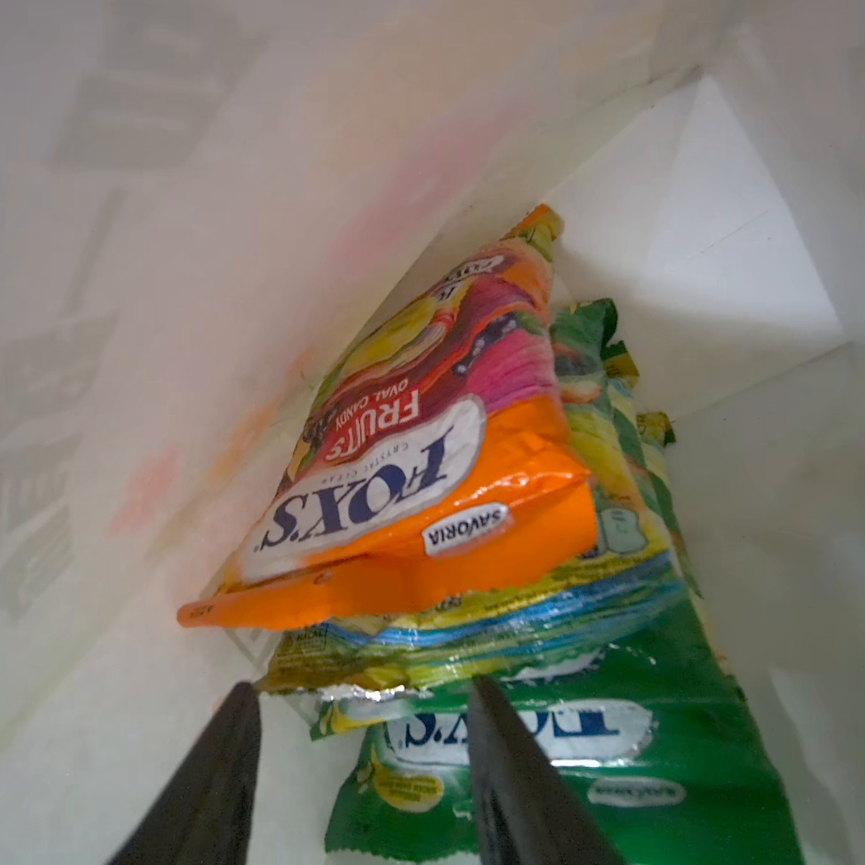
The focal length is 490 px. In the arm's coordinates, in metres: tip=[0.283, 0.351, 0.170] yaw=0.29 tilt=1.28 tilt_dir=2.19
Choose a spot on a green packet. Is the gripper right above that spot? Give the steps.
Green packet: at (580, 757)
Where the gripper would land: (575, 746)
Offset right in the picture ≈ 0.000 m
Offset up in the picture ≈ -0.002 m
Picture right, in the arm's axes = (cos(yaw), sin(yaw)) = (cos(0.29), sin(0.29)) = (0.958, 0.286)
Picture up, in the arm's axes = (-sin(yaw), cos(yaw)) = (-0.286, 0.958)
Move = offset right · picture right + offset up · picture up = 0.000 · (0.958, 0.286) + (-0.002) · (-0.286, 0.958) = (0.001, -0.002) m
Target = tip + move = (0.283, 0.351) + (0.001, -0.002) = (0.284, 0.349) m
Length of the move = √(0.001² + (-0.002)²) = 0.002 m
Lined up (within 0.02 m)? 0.002 < 0.02, so yes
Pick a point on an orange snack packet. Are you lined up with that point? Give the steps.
Orange snack packet: at (417, 478)
Where the gripper would land: (575, 746)
Offset right in the picture ≈ 0.002 m
Offset up in the picture ≈ 0.058 m
Picture right, in the arm's axes = (cos(yaw), sin(yaw)) = (cos(0.29), sin(0.29)) = (0.958, 0.286)
Picture up, in the arm's axes = (-sin(yaw), cos(yaw)) = (-0.286, 0.958)
Move = offset right · picture right + offset up · picture up = 0.002 · (0.958, 0.286) + 0.058 · (-0.286, 0.958) = (-0.015, 0.056) m
Target = tip + move = (0.283, 0.351) + (-0.015, 0.056) = (0.268, 0.407) m
Length of the move = √((-0.015)² + 0.056²) = 0.058 m
Lined up (within 0.02 m)? 0.058 ≥ 0.02, so no
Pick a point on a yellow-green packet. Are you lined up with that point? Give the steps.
Yellow-green packet: at (468, 636)
Where the gripper would land: (575, 746)
Offset right in the picture ≈ -0.006 m
Offset up in the picture ≈ 0.023 m
Picture right, in the arm's axes = (cos(yaw), sin(yaw)) = (cos(0.29), sin(0.29)) = (0.958, 0.286)
Picture up, in the arm's axes = (-sin(yaw), cos(yaw)) = (-0.286, 0.958)
Move = offset right · picture right + offset up · picture up = -0.006 · (0.958, 0.286) + 0.023 · (-0.286, 0.958) = (-0.012, 0.020) m
Target = tip + move = (0.283, 0.351) + (-0.012, 0.020) = (0.271, 0.371) m
Length of the move = √((-0.012)² + 0.020²) = 0.023 m
Lined up (within 0.02 m)? 0.023 ≥ 0.02, so no
